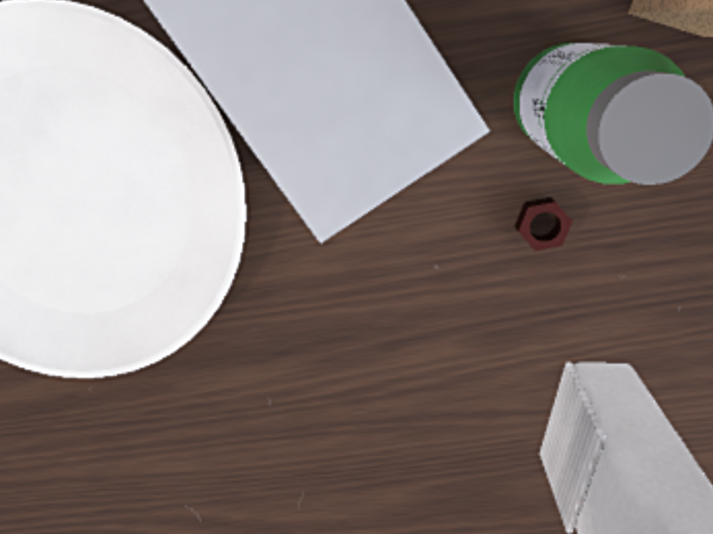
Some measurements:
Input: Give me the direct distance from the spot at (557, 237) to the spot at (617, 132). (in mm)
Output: 109 mm.
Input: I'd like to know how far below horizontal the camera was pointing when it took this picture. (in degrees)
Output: 72°.
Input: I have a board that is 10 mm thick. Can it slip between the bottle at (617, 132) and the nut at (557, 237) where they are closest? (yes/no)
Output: Yes.
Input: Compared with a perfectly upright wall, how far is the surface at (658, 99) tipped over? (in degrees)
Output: 90°.
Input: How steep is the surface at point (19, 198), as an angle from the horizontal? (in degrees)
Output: 0°.
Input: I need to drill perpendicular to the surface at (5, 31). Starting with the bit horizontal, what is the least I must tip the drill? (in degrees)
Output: 58°.
